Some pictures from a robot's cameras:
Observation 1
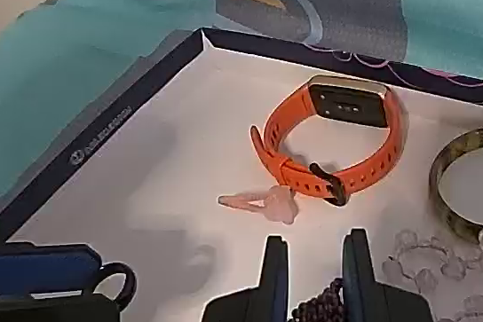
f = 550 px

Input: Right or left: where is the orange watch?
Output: Right.
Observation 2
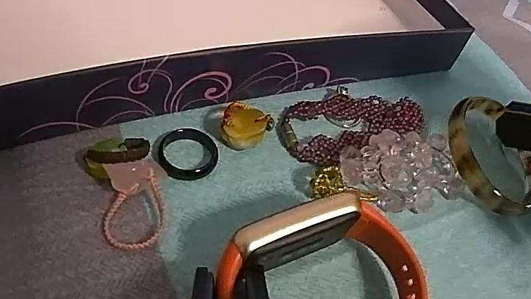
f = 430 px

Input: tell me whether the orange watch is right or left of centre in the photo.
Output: Right.
